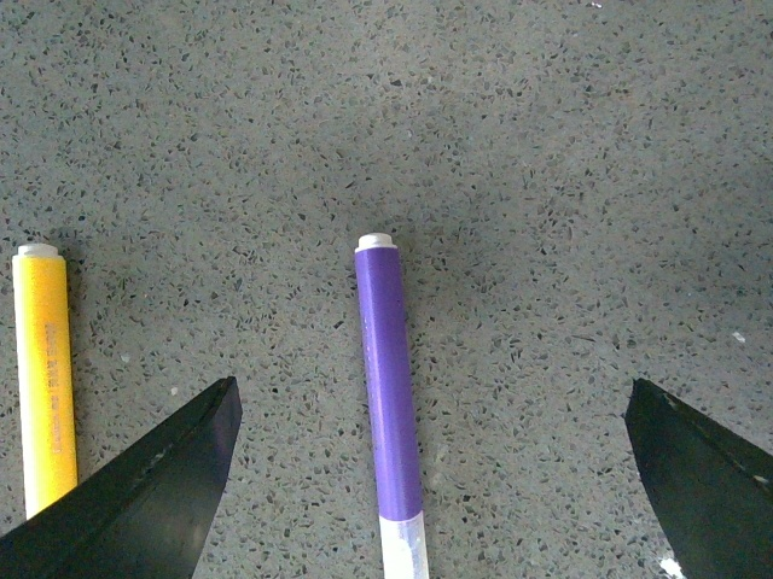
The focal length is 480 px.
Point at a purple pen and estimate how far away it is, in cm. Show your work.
Position in the image: (389, 391)
Edges: (369, 408), (412, 404)
Size in the image = √((412 - 369)² + (408 - 404)²) = 43 px
True size ≈ 1.5 cm
Depth = focal length × true size / size in the image = 480 × 1.5 / 43 = 16.7 cm
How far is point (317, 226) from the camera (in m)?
0.174
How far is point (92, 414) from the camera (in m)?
0.172
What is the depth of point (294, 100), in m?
0.178
